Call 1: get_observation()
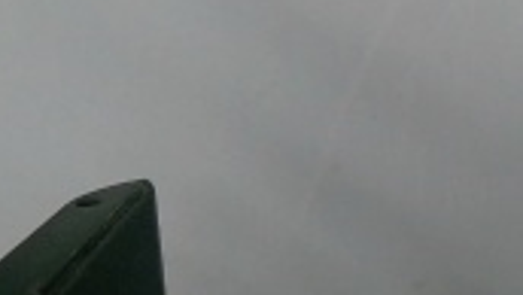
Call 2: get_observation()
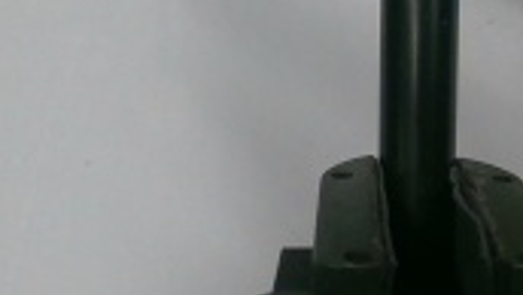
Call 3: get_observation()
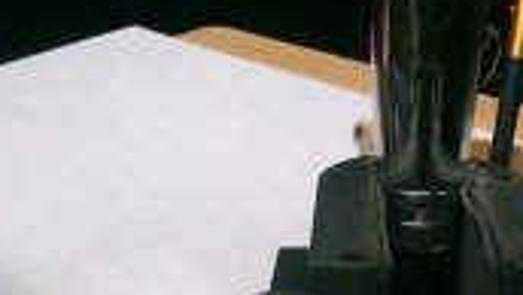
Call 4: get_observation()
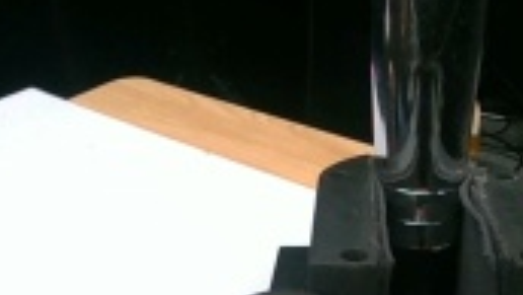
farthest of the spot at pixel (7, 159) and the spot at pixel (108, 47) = spot at pixel (108, 47)
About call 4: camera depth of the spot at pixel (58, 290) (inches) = 13.7
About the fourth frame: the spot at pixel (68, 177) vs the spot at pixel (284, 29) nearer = spot at pixel (68, 177)
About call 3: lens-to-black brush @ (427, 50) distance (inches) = 3.3
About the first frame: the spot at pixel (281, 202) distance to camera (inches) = 5.4
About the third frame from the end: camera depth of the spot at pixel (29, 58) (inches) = 7.0
